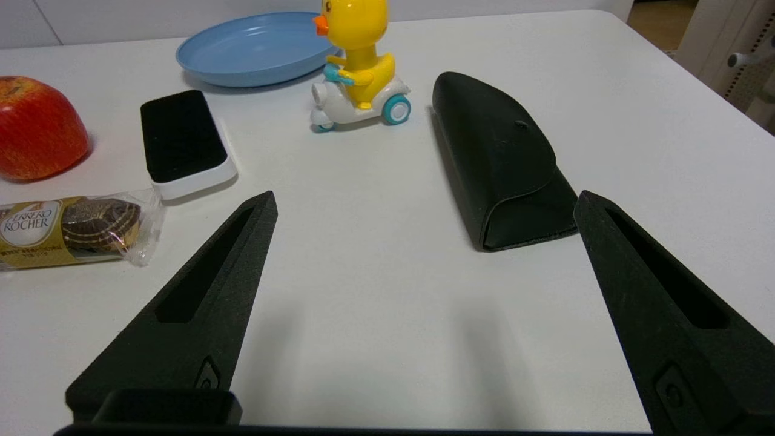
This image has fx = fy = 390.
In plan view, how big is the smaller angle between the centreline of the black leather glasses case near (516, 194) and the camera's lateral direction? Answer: approximately 83°
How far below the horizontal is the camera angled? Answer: approximately 44°
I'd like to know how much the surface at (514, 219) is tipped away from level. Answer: approximately 80°
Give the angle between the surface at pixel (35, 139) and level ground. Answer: approximately 88°
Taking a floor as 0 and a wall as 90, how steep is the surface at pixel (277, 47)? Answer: approximately 2°
